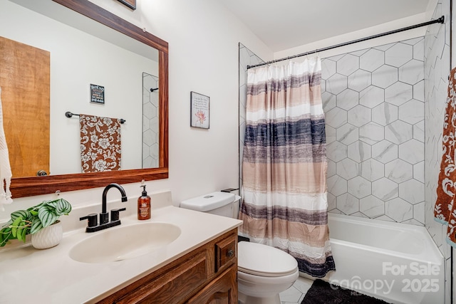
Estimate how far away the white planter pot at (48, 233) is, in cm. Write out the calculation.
Opposite edges: (31, 244), (62, 229)
Real size ≈ 12.7 cm
Size in pixels = √((62 - 31)² + (244 - 229)²) = 34 px
Focal length ≈ 220 px
Depth = focal length × real size / size in pixels = 220 × 12.7 / 34 = 82.2 cm
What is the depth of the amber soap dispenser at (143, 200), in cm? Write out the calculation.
Opposite edges: (144, 184), (144, 220)
Real size ≈ 18.7 cm
Size in pixels = 220 - 184 = 36 px
Depth = focal length × real size / size in pixels = 220 × 18.7 / 36 = 114.3 cm
